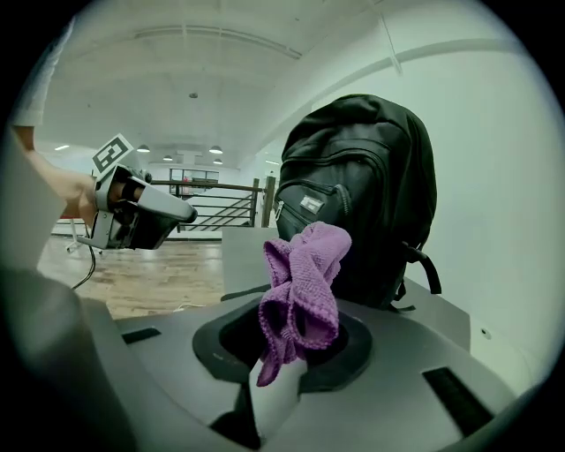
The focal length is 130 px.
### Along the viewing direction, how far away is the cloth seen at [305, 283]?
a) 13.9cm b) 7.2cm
b

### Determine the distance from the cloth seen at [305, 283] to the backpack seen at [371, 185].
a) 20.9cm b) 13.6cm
b

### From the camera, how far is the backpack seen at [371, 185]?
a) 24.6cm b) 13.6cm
b

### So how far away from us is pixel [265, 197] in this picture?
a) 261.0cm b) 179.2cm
a

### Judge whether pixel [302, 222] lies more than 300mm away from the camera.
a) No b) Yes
a

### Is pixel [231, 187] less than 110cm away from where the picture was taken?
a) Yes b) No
b

